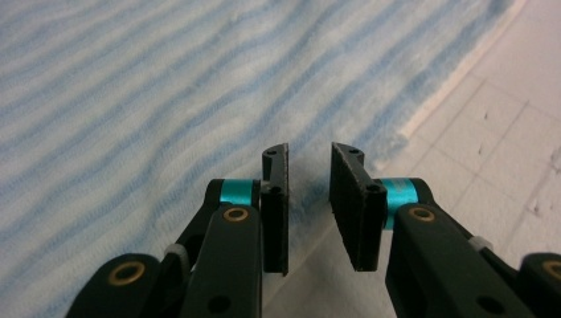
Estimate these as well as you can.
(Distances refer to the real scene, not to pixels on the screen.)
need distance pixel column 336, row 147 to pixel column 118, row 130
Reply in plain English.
The Euclidean distance from pixel column 336, row 147 to pixel column 118, row 130 measures 97 mm.
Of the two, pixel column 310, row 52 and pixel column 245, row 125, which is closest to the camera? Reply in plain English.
Comparing pixel column 310, row 52 and pixel column 245, row 125, the smaller distance from the camera belongs to pixel column 245, row 125.
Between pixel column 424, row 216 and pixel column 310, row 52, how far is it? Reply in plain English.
A straight line from pixel column 310, row 52 to pixel column 424, row 216 would be 107 mm long.
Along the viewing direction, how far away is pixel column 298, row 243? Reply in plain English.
The range from the camera to pixel column 298, row 243 is 103 mm.
